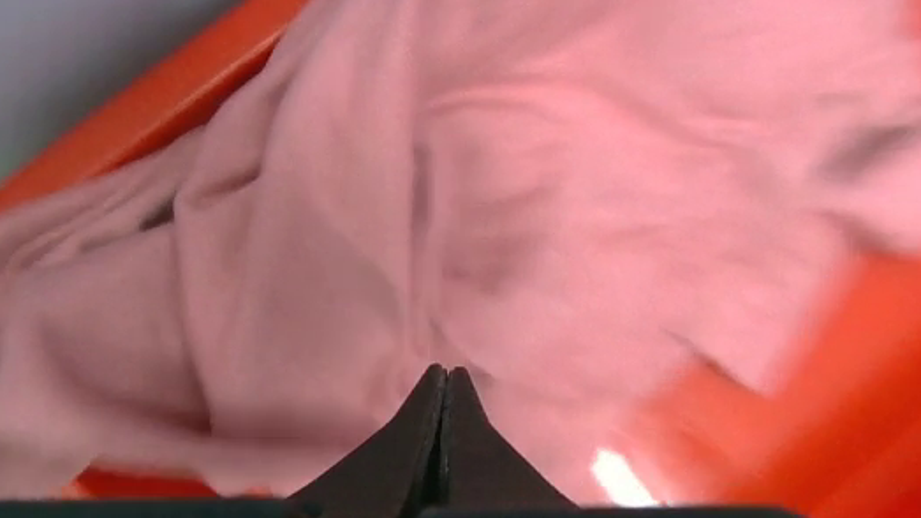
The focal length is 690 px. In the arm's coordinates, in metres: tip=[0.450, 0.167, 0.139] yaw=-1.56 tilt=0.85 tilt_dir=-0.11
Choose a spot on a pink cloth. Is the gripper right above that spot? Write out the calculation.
Pink cloth: at (578, 143)
Going straight down, the gripper lands at: (433, 362)
Gap right in the image ≈ 0.046 m
Gap up in the image ≈ 0.064 m
Image right, in the arm's axes = (cos(yaw), sin(yaw)) = (cos(-1.56), sin(-1.56)) = (0.011, -1.000)
Image up, in the arm's axes = (-sin(yaw), cos(yaw)) = (1.000, 0.011)
Move = gap right * image right + gap up * image up = 0.046 * (0.011, -1.000) + 0.064 * (1.000, 0.011) = (0.065, -0.045) m
New position = tip + move = (0.450, 0.167) + (0.065, -0.045) = (0.515, 0.122) m
Length of the move = sqrt(0.065^2 + (-0.045)^2) = 0.079 m
Lined up (within 0.02 m)? 0.079 >= 0.02, so no
